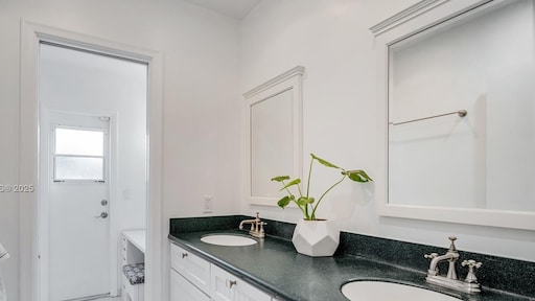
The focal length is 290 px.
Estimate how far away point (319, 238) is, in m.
1.362
